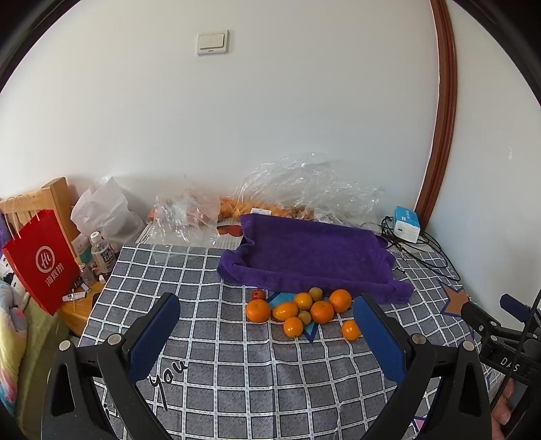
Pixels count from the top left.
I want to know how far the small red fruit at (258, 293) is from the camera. 13.7in
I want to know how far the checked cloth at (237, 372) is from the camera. 9.3in
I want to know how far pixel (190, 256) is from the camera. 16.7in
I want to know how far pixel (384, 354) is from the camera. 2.7in
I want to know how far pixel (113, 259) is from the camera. 17.9in
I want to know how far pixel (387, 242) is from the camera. 19.9in
